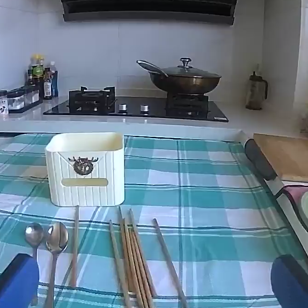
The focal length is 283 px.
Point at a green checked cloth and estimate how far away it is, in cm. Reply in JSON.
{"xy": [203, 221], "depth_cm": 55.3}
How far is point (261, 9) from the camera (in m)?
1.28
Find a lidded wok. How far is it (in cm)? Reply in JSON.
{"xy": [181, 79], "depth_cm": 109.1}
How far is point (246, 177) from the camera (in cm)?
74.2
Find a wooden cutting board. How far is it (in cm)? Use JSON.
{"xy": [301, 159], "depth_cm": 67.3}
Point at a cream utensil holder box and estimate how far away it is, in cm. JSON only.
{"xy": [85, 169], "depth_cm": 55.2}
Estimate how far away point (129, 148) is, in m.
0.92
